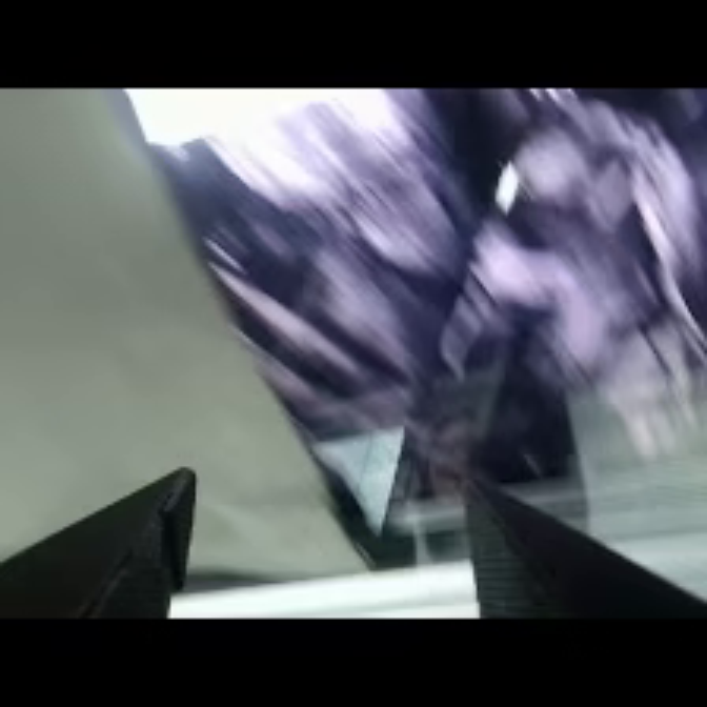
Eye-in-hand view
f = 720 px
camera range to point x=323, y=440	33 cm
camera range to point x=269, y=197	26 cm
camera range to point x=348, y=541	37 cm
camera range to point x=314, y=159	24 cm
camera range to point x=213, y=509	38 cm
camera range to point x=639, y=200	23 cm
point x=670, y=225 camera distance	23 cm
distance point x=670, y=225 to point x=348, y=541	21 cm
